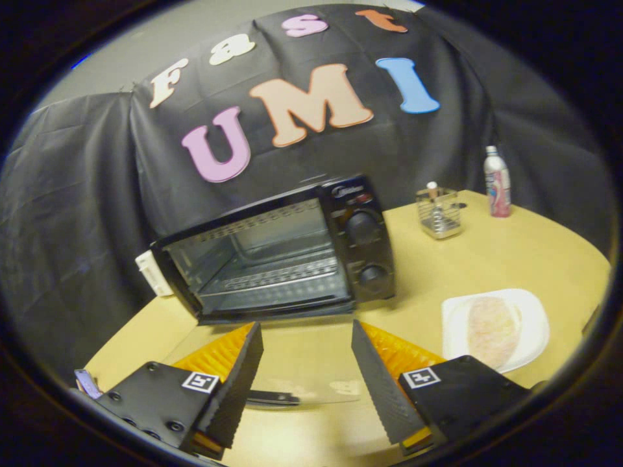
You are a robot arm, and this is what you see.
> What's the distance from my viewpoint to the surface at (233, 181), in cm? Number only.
74.9
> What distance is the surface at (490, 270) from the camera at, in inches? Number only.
9.7
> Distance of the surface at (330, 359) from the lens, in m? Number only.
0.208
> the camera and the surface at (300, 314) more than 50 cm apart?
No.
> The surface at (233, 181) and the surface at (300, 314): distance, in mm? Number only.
657
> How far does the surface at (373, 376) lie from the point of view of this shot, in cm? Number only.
8.0
